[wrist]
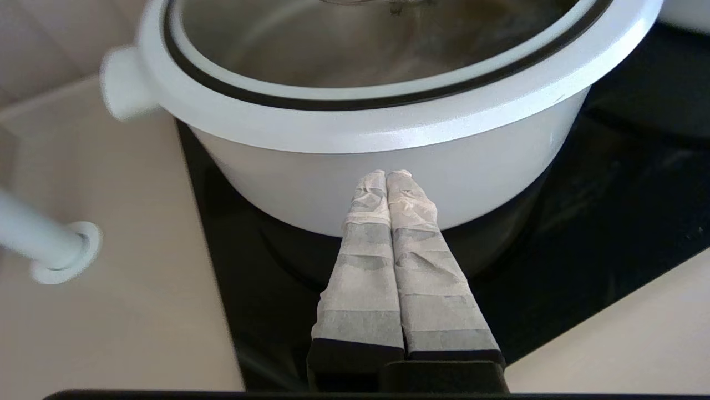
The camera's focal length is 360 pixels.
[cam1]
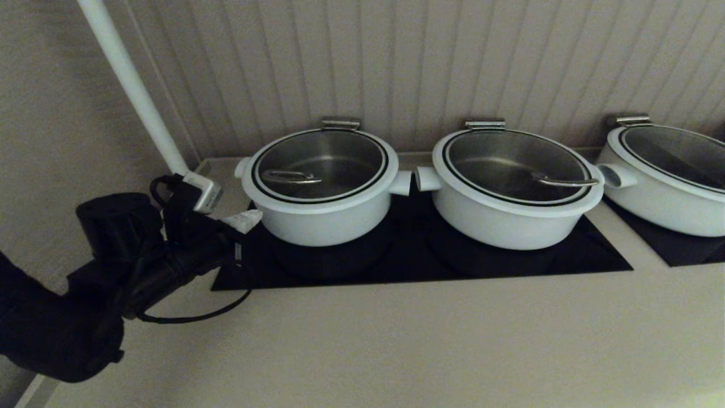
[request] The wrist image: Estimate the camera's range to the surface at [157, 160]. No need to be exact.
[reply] The camera is 35 cm from the surface at [157, 160].
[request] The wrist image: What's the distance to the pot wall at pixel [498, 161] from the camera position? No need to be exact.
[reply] Roughly 20 cm.
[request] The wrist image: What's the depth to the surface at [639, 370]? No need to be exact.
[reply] Estimated at 21 cm.
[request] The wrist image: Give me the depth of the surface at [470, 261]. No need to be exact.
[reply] The depth is 25 cm.
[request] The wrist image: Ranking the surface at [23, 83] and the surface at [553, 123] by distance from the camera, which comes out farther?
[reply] Probably the surface at [23, 83].
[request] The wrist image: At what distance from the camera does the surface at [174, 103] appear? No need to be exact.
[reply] About 20 cm.
